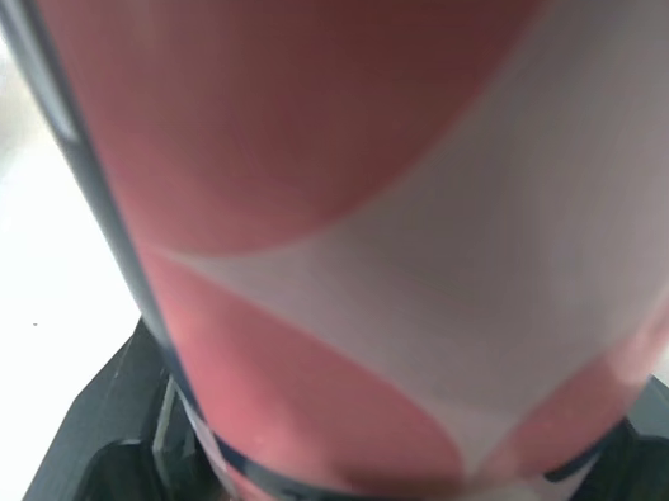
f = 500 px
[request] Range to the point at (76, 34)?
(A) 4.1 cm
(B) 15.6 cm
(C) 8.0 cm
[reply] A
[request] Work out how far the point at (169, 397) is from the point at (580, 74).
(A) 5.8 cm
(B) 2.9 cm
[reply] A
[request] the depth at the point at (169, 397)?
(A) 3.1 cm
(B) 1.5 cm
(C) 6.3 cm
(D) 12.9 cm
[reply] C
[request] The point at (376, 52) — depth?
(A) 11.2 cm
(B) 3.9 cm
(C) 6.6 cm
[reply] B
[request] What is the direct line distance between the point at (634, 500) and the point at (76, 34)?
(A) 4.8 cm
(B) 8.1 cm
[reply] B
[request] Could you check if the point at (634, 500) is closer to the camera than 5 cm?
(A) No
(B) Yes
[reply] A
